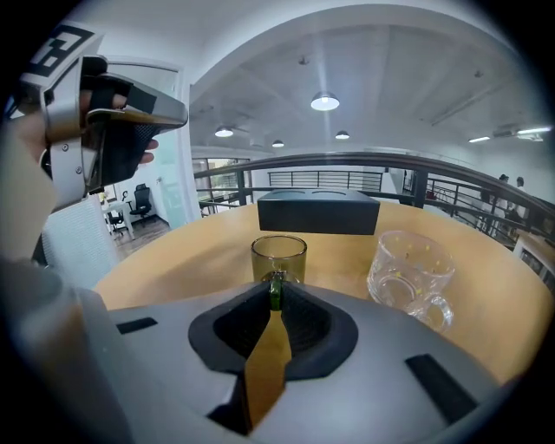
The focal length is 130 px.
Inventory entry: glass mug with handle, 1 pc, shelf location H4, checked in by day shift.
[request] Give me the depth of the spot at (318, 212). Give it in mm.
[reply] 237
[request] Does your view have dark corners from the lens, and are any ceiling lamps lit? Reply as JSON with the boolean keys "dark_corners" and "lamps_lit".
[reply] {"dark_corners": true, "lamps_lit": true}
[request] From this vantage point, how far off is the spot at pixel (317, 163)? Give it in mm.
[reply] 746
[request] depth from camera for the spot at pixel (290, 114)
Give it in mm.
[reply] 4153
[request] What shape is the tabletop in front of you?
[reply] Round, with a curved edge
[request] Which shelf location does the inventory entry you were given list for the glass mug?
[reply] Shelf location H4
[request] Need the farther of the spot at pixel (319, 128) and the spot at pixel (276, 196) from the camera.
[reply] spot at pixel (319, 128)
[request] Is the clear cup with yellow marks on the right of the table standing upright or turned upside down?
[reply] The clear cup is standing upright.
